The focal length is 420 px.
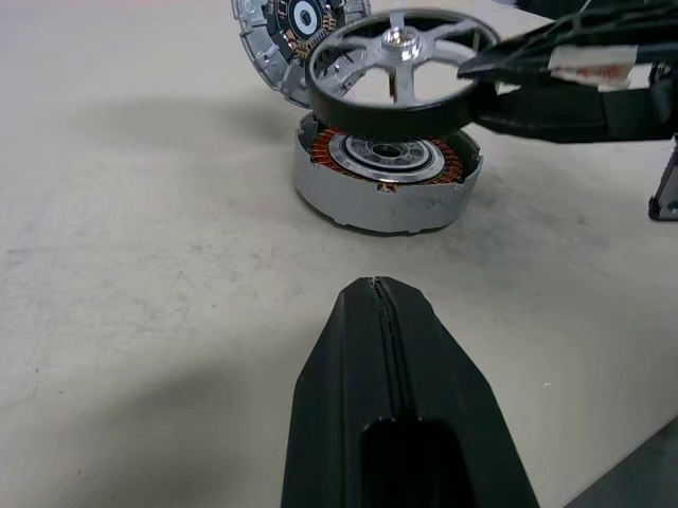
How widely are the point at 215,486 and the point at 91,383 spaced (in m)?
0.05

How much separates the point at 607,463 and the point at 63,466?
15.5cm

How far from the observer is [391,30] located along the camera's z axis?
17.6 centimetres

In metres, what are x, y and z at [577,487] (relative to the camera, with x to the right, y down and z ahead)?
(0.071, 0.068, 0.119)

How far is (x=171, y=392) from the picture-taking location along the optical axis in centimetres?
12.7

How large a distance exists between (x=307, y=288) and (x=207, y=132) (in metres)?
0.14

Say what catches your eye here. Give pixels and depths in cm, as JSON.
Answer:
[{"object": "spoked rotor", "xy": [395, 61], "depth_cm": 17.2}, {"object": "motor housing", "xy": [386, 180], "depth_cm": 19.2}]

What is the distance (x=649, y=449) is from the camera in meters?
0.13

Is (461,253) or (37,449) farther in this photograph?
(461,253)

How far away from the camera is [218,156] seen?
23.6 cm

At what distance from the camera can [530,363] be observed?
0.488ft

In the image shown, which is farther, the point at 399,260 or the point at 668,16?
the point at 399,260

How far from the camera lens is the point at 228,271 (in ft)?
0.55

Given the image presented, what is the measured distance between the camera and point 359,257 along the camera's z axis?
18.5 cm

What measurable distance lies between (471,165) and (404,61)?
0.06 metres

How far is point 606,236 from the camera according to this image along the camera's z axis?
0.21 meters

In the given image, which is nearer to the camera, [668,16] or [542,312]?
[668,16]

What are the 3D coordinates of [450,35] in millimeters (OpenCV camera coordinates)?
(48, -91, 172)
